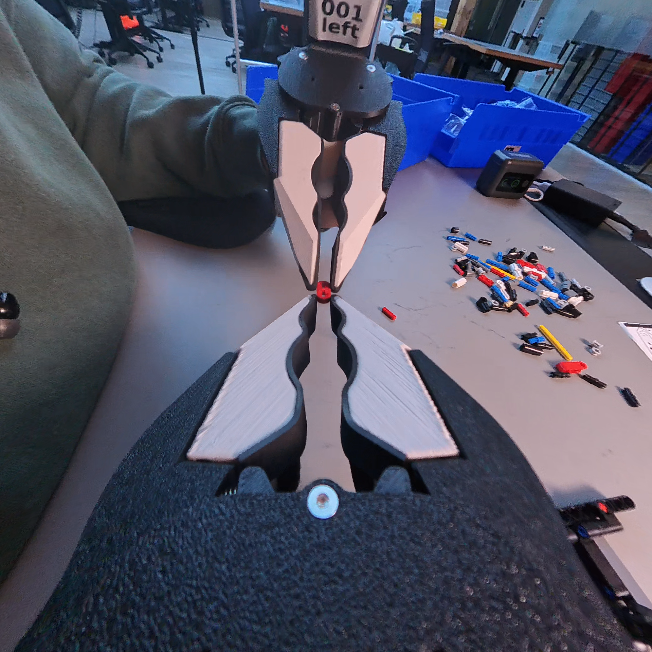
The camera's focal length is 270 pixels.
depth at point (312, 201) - 0.153 metres
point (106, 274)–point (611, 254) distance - 0.604 metres
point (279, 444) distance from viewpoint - 0.067 metres
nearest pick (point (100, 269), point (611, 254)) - Point (100, 269)
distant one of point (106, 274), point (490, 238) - Point (490, 238)
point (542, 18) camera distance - 4.161 metres
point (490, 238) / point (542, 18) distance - 6.673 metres
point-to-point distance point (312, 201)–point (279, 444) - 0.130 metres
